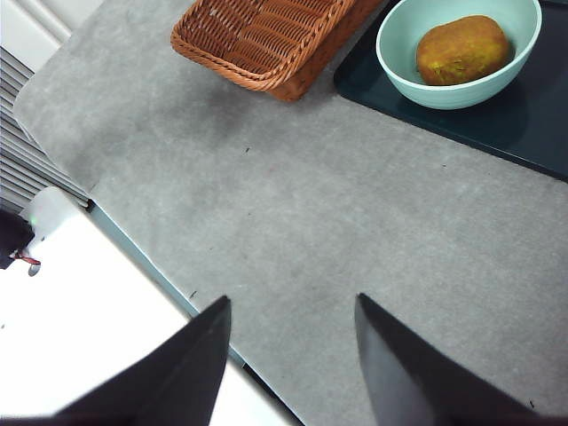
Whether the golden fruit at <461, 49> is to the gripper's right. (yes/no)
Yes
how much further forward from the fingertips to the golden fruit at <461, 49>
Answer in a sentence.
To be level with the golden fruit at <461, 49>, the gripper must still advance 238 millimeters.
